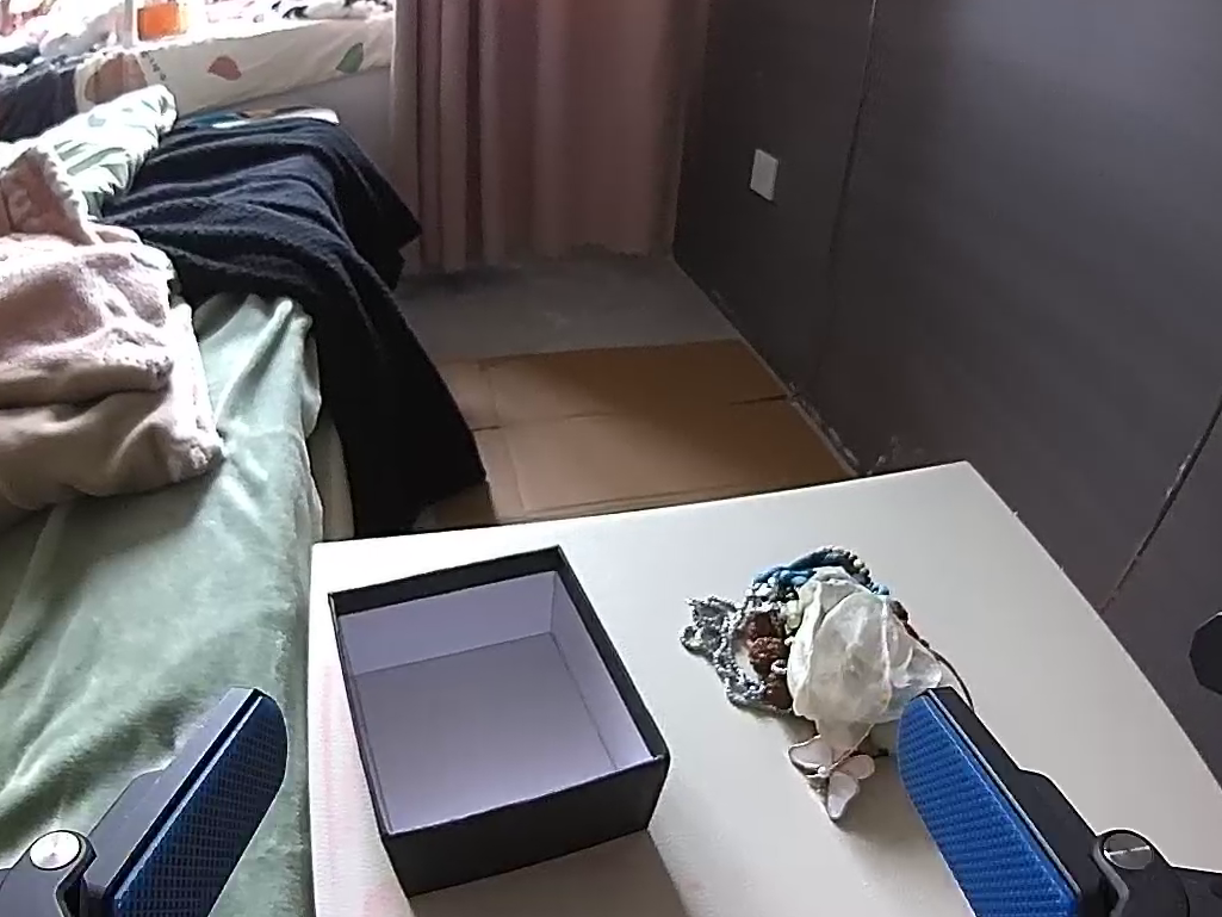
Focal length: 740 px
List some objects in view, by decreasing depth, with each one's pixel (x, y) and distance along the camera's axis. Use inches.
flattened cardboard: [588, 431], 49.0 in
black cloth: [293, 208], 30.3 in
black open box: [500, 726], 12.0 in

